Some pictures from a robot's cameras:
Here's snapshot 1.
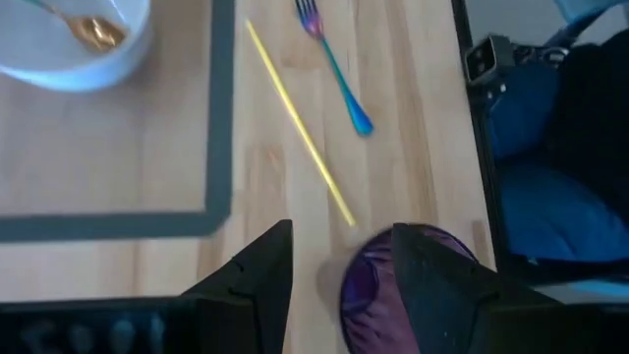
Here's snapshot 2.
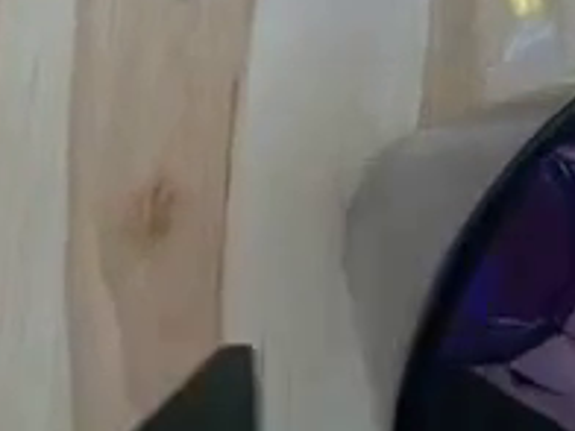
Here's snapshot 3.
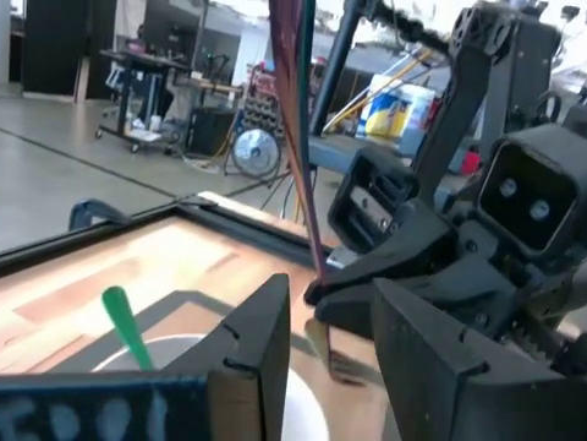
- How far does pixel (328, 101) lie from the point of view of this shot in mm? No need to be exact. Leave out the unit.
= 1070
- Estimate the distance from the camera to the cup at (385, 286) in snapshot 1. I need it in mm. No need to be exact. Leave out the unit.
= 325
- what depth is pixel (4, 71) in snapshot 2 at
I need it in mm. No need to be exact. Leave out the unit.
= 231
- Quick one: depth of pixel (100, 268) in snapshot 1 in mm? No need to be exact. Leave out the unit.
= 287
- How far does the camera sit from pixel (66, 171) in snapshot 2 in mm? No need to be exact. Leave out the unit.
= 235
